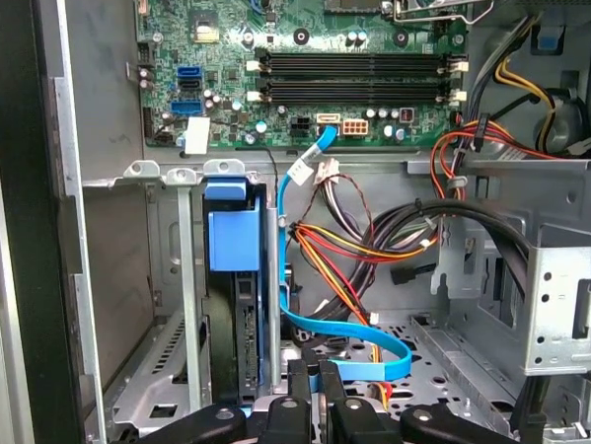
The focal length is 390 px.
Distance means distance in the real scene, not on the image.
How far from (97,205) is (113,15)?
126 millimetres

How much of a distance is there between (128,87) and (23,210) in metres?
0.16

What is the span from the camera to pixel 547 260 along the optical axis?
171 millimetres

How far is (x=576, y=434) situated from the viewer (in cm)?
18.4

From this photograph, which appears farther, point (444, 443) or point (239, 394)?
point (239, 394)

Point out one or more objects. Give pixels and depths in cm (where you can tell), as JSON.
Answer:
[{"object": "green motherboard", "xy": [298, 84], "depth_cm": 28.7}, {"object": "light-blue flat data cable", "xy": [351, 329]}]

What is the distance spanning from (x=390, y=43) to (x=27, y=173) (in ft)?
0.84

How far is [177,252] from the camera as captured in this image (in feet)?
1.05

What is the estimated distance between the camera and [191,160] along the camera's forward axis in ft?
1.00

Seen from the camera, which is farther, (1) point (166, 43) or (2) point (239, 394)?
(1) point (166, 43)

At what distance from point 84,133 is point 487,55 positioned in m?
0.29

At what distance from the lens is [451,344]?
0.988 ft

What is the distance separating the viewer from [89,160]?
0.21 m

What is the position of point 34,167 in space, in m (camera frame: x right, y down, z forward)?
(-0.097, -0.020, 0.141)

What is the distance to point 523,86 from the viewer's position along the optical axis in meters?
0.26

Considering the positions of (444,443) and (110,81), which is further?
(110,81)

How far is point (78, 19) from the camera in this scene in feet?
0.67

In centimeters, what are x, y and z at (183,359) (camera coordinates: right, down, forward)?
(-6.9, 8.5, 23.7)
